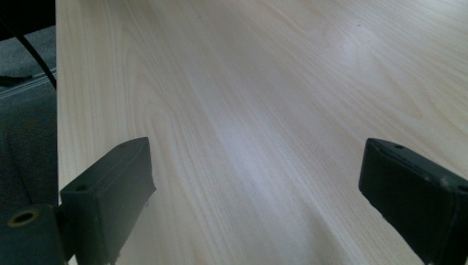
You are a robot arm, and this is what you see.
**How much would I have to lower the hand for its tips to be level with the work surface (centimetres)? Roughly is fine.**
Approx. 4cm.

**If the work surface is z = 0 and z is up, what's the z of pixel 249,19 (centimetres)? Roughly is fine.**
Approx. 0cm.

